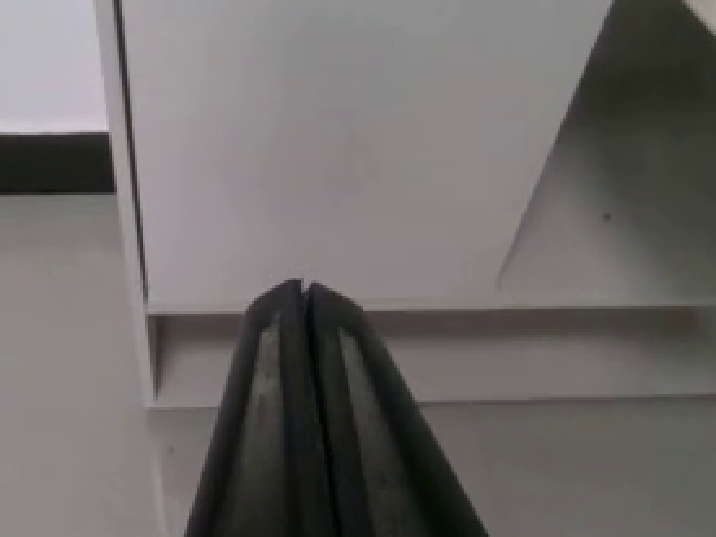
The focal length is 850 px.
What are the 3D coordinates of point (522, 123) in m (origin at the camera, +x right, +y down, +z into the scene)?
(0.084, -0.076, 0.470)

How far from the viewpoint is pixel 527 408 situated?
687mm

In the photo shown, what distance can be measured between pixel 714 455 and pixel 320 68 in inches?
18.29

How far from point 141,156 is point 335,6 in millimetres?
126

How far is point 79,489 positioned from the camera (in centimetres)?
57.6

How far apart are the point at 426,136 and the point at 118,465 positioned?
32.8 centimetres

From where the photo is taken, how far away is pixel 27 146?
710mm

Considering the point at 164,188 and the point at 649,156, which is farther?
the point at 649,156

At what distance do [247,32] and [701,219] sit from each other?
39.1 cm

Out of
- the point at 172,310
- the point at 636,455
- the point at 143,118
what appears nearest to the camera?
the point at 143,118

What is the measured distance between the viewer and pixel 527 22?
1.394ft

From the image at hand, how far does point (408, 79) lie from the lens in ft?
1.425

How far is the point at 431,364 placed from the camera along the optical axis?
0.673 metres

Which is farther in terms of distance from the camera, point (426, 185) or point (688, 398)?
point (688, 398)

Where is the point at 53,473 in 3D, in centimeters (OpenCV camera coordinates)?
(-22.4, 14.9, 58.0)

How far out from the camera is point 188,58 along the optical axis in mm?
401

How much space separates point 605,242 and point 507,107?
19.6cm

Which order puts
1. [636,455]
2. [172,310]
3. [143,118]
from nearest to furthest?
[143,118] < [172,310] < [636,455]

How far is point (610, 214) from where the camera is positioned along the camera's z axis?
63.6cm

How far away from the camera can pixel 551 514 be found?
0.630 m

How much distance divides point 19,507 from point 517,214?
391 millimetres

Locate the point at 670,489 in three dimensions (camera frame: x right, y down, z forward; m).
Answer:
(0.232, 0.168, 0.659)

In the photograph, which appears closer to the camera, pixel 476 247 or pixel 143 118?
pixel 143 118
